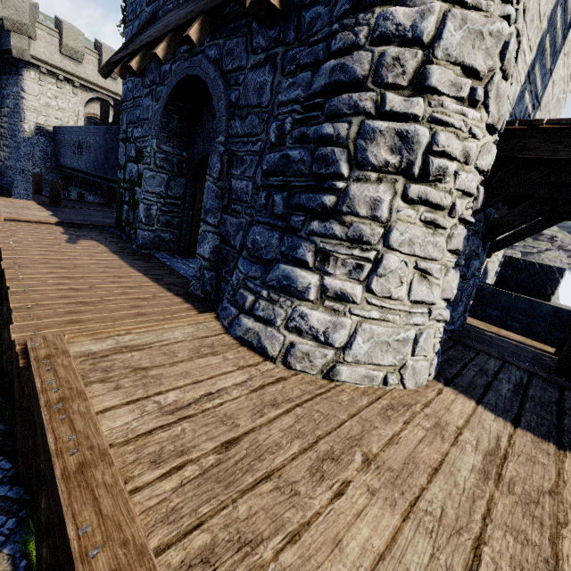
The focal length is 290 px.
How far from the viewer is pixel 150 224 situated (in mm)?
7711

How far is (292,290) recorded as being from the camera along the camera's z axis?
3.67 meters

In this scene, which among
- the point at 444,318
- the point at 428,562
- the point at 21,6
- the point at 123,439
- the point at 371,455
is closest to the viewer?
the point at 428,562

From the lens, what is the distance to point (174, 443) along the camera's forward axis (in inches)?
87.4

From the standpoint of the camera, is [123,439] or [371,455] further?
[371,455]

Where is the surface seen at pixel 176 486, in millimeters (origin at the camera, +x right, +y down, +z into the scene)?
(-732, 1347, 1912)

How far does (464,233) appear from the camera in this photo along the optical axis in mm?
3611

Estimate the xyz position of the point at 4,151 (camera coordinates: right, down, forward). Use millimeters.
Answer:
(-21745, -10406, 22125)

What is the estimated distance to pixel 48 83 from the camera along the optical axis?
2022cm

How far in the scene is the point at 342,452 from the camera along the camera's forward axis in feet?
8.16

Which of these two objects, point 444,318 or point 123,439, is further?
point 444,318

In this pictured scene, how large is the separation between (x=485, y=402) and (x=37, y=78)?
1176 inches

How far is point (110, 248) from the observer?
7.72 metres

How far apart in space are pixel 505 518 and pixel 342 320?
209 cm

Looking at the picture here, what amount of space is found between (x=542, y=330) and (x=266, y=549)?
915 centimetres

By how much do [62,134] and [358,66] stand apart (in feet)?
81.5

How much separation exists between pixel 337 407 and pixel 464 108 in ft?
11.2

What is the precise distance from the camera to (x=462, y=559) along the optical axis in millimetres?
1854

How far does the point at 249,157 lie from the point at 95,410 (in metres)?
4.10

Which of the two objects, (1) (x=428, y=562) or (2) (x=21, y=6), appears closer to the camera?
(1) (x=428, y=562)

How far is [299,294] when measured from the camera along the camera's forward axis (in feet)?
11.8

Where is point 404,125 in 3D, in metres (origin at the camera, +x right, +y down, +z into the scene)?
(1.25, -1.68, 3.00)

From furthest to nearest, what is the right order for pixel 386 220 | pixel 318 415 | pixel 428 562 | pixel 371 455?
pixel 386 220
pixel 318 415
pixel 371 455
pixel 428 562
